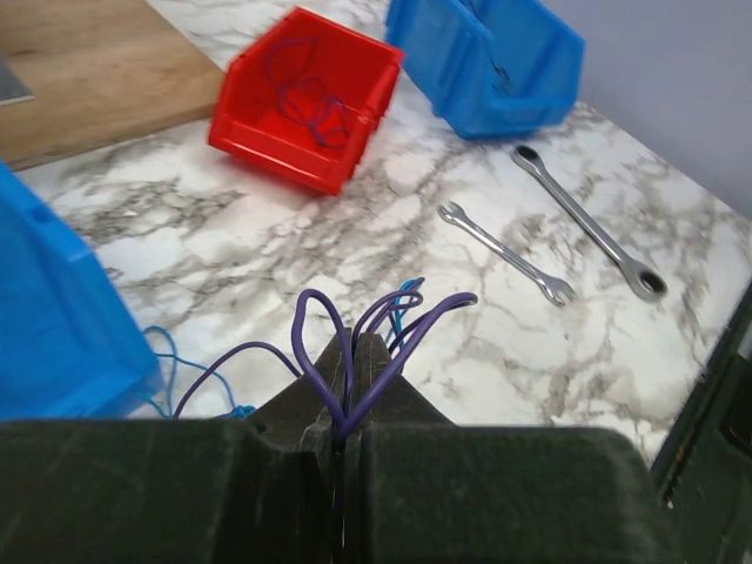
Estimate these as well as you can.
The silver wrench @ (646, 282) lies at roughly 47 cm from the camera.
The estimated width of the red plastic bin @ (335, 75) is 13 cm.
